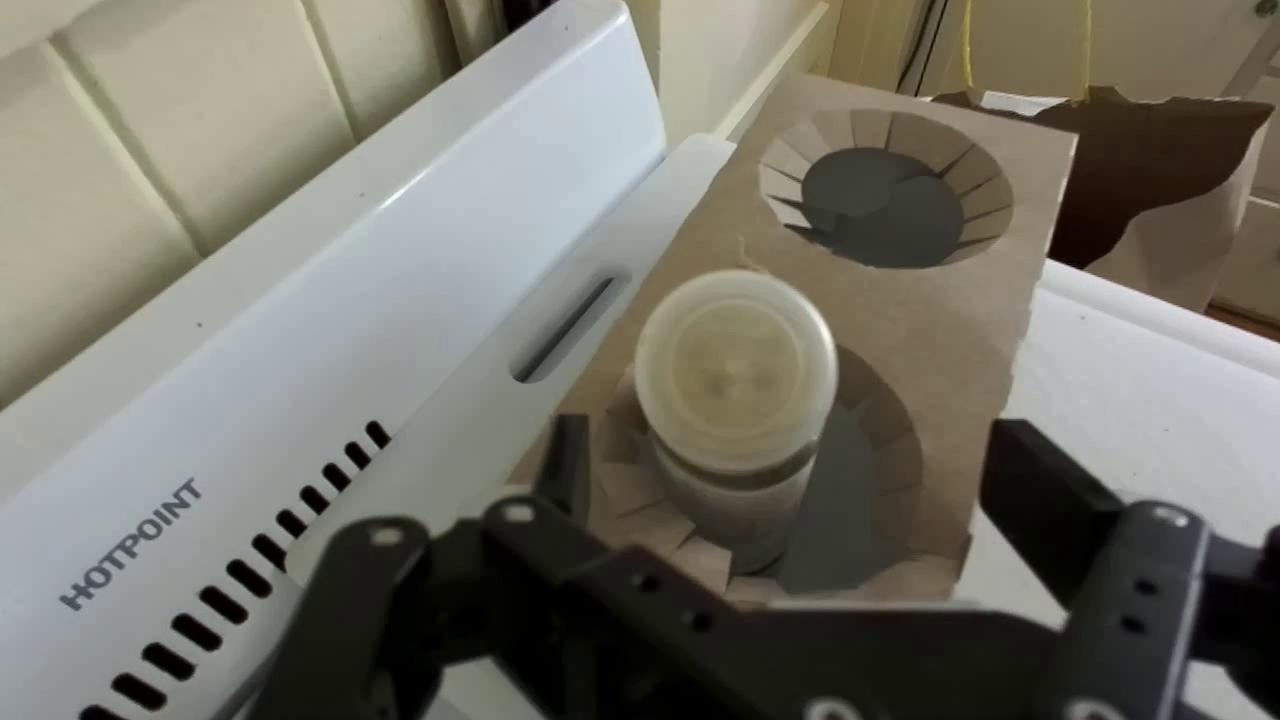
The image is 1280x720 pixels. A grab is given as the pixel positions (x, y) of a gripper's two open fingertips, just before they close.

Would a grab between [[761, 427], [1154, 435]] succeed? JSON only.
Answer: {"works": false, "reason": "finger_hits_object"}

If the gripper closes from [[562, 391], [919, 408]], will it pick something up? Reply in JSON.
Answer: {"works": true}

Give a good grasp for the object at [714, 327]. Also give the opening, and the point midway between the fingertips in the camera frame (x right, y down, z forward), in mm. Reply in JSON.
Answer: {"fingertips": [[598, 416], [876, 423]], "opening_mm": 67, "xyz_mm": [21, 14, 179]}

